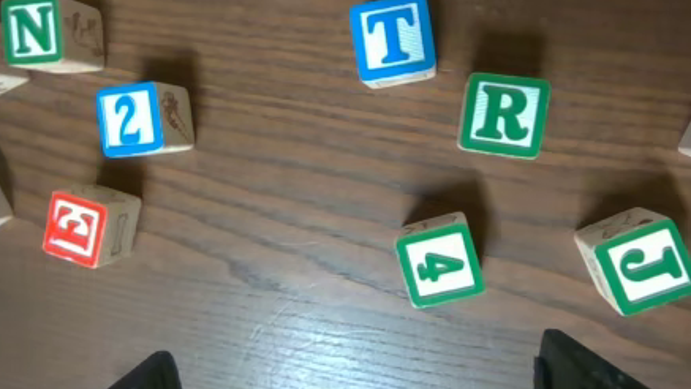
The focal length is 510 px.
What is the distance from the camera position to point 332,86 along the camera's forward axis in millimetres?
236

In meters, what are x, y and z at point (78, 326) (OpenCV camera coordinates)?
(-0.144, 0.071, 0.275)

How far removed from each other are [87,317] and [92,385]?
0.04m

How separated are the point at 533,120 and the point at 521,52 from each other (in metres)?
0.04

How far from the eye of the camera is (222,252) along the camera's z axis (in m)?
0.26

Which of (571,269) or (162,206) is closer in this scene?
(571,269)

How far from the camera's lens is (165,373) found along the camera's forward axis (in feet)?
0.29

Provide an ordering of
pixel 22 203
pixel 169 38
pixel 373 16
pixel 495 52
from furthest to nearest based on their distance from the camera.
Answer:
pixel 22 203
pixel 169 38
pixel 495 52
pixel 373 16

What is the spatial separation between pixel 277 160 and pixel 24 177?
0.14 meters

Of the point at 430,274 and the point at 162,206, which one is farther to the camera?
the point at 162,206

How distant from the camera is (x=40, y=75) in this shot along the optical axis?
0.863 feet

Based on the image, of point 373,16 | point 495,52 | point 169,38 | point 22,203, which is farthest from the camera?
point 22,203

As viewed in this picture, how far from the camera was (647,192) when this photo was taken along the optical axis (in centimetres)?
21.6

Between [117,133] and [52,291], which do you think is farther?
[52,291]

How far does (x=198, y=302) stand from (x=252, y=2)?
0.15 meters

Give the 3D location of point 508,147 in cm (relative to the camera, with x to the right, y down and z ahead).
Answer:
(6.2, -1.8, 19.6)

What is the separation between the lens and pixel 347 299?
24.5 cm

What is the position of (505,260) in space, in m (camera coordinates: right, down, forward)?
(0.072, 0.029, 0.230)

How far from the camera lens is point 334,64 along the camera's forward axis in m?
0.23

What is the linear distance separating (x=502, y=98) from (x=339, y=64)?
0.254 feet

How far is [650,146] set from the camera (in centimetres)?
21.4

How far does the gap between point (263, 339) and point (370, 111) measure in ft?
0.41

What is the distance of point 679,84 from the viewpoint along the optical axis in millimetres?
209
